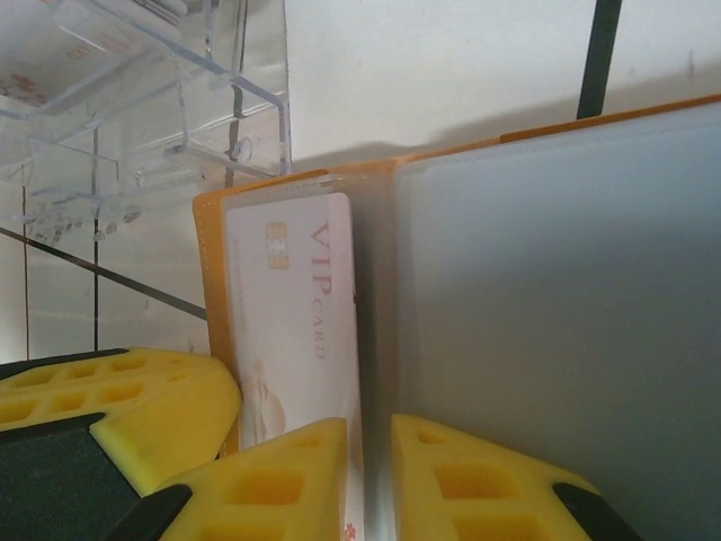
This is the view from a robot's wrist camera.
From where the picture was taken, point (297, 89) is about 12 cm away.
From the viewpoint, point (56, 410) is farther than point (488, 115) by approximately 2 cm.
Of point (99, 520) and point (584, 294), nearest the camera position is point (584, 294).
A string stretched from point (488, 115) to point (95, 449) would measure 11 cm.
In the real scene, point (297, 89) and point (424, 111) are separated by 4 cm, point to point.
